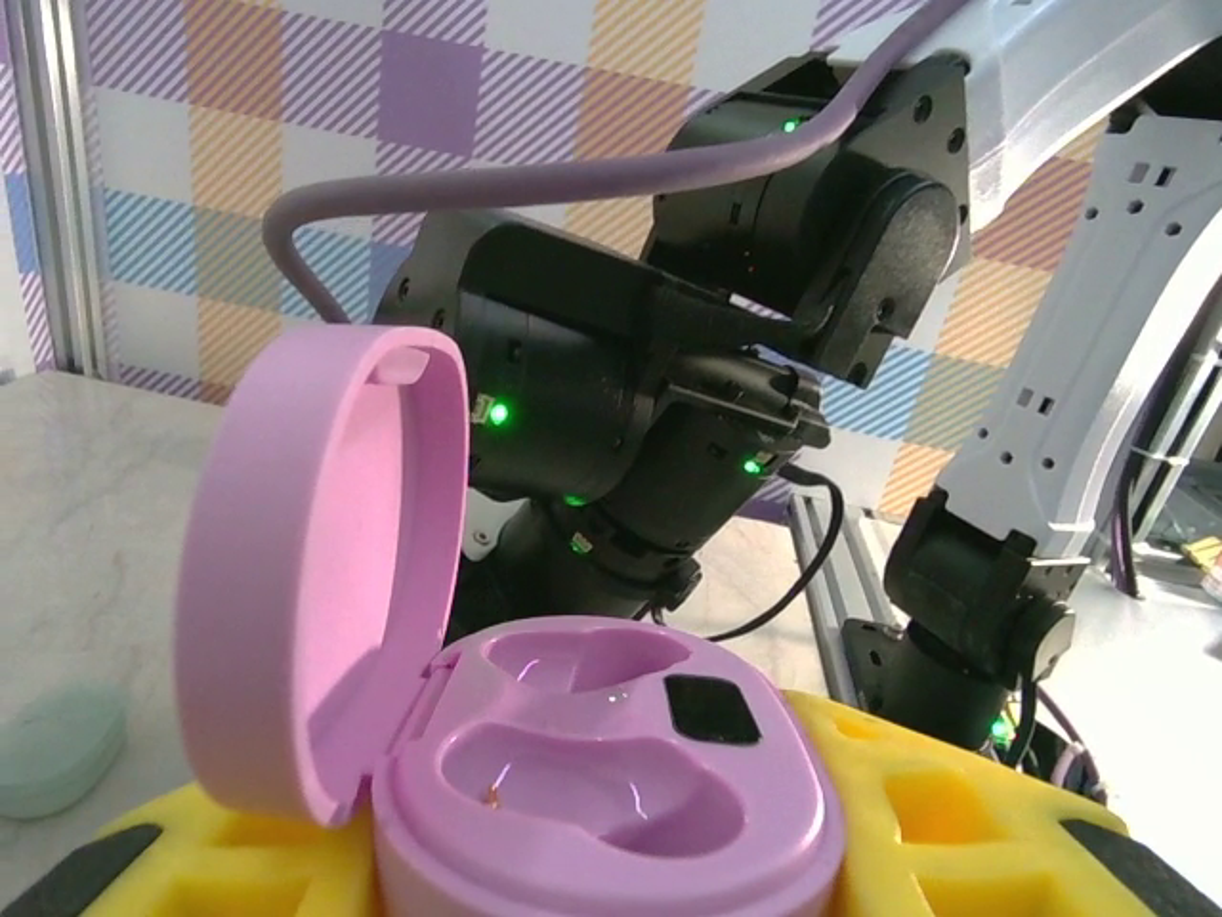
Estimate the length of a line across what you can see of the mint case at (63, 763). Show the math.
True size ≈ 5.2 cm
Edge pixels: (63, 688), (63, 810)
Size in pixels = 810 - 688 = 122 px
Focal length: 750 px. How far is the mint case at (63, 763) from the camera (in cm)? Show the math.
Depth = focal length · true size / size in pixels = 750 · 5.2 / 122 = 32.0 cm
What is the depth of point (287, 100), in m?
0.660
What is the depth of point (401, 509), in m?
0.094
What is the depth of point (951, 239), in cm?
19.4
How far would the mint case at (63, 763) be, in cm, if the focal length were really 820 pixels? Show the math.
Depth = focal length · true size / size in pixels = 820 · 5.2 / 122 = 35.0 cm
